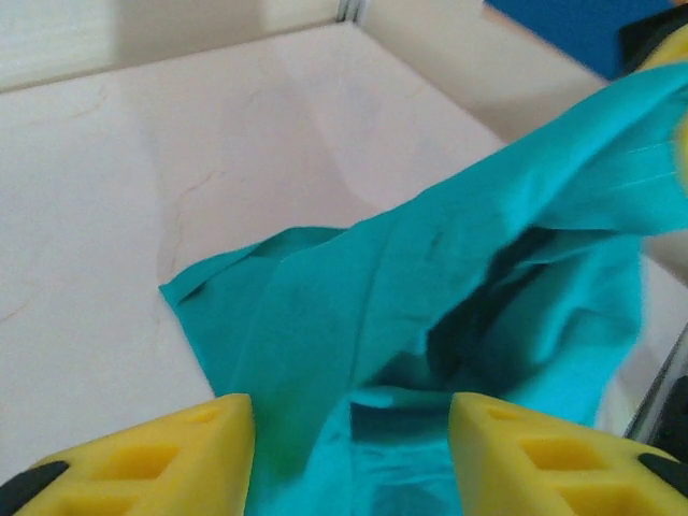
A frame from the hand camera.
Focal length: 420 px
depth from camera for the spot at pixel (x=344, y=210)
49.1cm

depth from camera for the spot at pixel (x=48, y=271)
37.0cm

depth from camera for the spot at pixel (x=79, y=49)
51.4cm

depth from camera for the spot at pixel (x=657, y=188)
8.4cm

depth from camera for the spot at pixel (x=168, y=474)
6.1cm

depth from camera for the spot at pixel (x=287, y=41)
67.6cm

